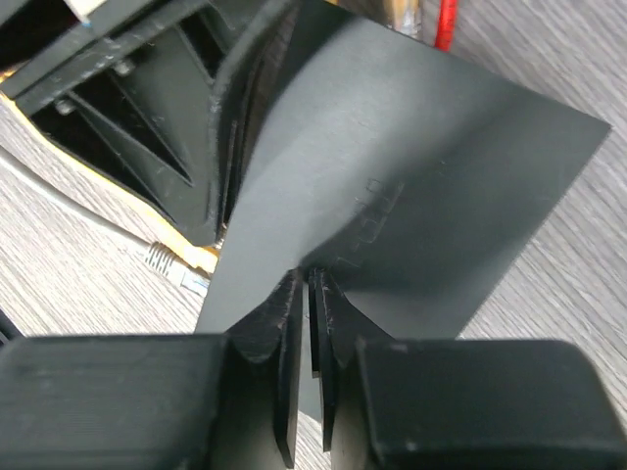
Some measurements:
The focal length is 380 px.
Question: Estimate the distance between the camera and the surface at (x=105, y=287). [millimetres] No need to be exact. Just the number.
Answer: 227

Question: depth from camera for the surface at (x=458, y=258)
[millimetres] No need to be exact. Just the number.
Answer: 134

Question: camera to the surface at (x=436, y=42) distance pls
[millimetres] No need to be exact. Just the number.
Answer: 142

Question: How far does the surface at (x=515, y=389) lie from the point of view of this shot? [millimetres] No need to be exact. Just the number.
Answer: 32

